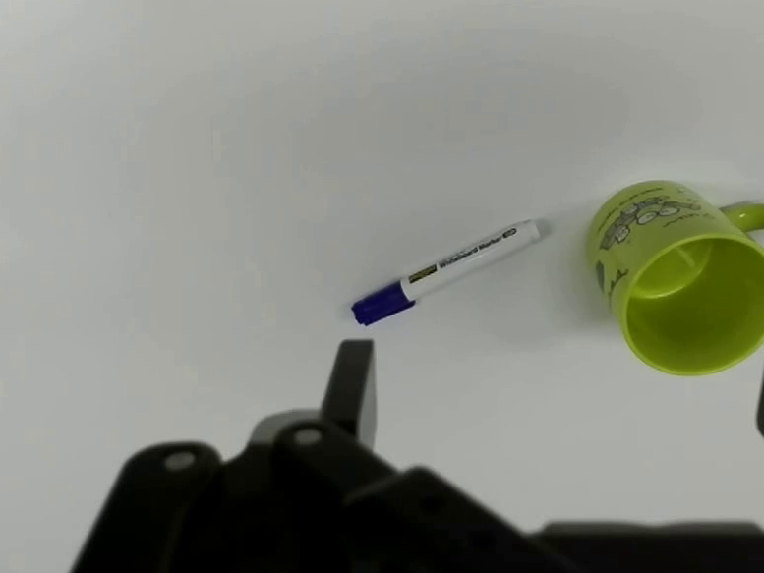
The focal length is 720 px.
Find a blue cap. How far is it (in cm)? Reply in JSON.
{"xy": [387, 300], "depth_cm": 47.0}
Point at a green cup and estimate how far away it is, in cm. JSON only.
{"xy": [689, 277], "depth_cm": 46.4}
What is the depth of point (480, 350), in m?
0.501
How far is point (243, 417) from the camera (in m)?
0.524
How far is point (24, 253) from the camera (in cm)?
46.8
